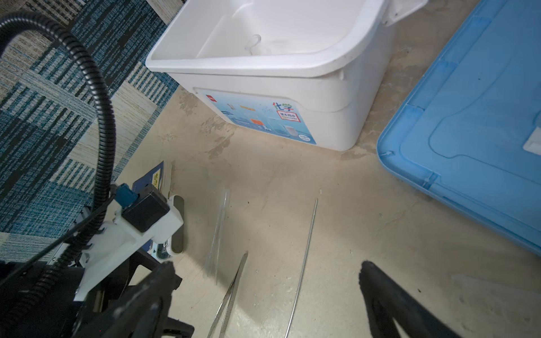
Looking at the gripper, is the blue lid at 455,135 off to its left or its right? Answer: I'd say right.
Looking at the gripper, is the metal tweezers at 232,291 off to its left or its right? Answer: I'd say left.
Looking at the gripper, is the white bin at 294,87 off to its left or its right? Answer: I'd say right.
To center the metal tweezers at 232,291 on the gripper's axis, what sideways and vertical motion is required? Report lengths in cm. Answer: It's 4.8 centimeters left and 18.2 centimeters down.
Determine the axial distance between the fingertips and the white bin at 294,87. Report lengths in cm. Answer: Estimated 12.5 centimeters.
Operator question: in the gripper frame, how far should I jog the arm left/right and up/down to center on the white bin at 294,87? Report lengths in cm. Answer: The gripper should go 2.7 centimeters right and 7.0 centimeters up.
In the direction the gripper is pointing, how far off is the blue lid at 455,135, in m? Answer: Around 0.146 meters to go.
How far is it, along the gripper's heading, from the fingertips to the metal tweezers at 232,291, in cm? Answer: 10.6 centimeters forward.
